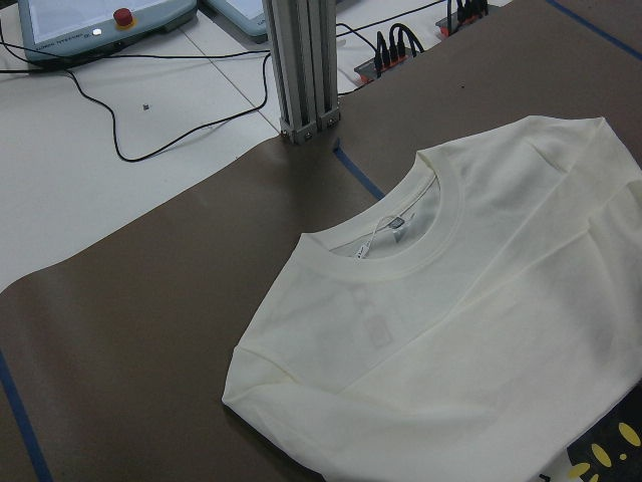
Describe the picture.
A white T-shirt with a dark and yellow print at its lower edge lies on a brown mat marked with blue tape, with a metal post, black cables and a teach-pendant-like device with a red button on the white surface behind.
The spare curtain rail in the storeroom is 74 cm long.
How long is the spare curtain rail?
74 cm
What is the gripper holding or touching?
Nothing; no gripper is visible
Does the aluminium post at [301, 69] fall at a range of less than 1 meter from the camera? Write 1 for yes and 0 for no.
1
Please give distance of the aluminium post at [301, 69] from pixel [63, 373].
0.363 meters
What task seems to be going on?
Probably folding or handling a shirt
